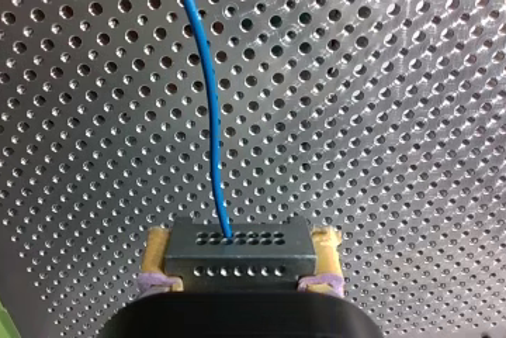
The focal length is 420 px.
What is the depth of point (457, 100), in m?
0.327
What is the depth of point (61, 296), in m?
0.441
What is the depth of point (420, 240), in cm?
40.5
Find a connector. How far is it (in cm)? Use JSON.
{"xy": [239, 254], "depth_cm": 11.0}
